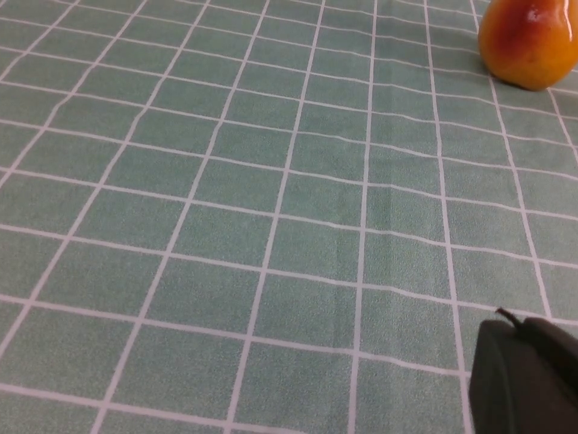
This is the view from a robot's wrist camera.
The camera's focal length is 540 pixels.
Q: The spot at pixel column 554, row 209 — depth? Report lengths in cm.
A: 34
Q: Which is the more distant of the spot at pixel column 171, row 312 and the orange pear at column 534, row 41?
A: orange pear at column 534, row 41
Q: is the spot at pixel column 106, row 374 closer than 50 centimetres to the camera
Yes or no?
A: yes
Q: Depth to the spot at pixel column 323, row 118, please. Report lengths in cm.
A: 38
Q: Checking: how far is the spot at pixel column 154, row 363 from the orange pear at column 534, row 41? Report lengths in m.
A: 0.35
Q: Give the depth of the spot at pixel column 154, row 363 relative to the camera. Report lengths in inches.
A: 9
